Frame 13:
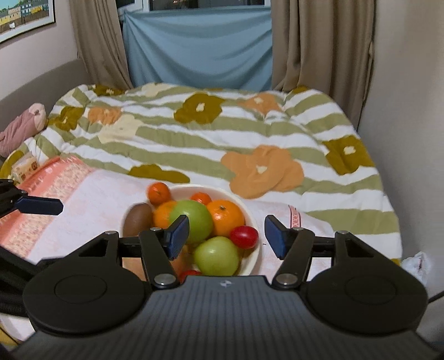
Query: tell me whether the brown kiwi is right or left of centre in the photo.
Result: Left
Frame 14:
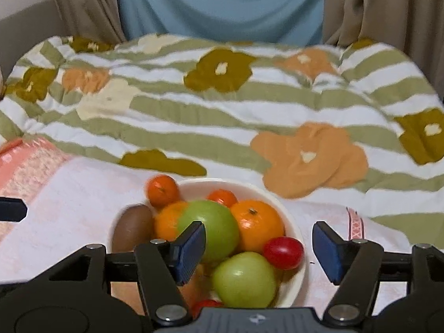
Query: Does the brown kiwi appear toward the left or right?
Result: Left
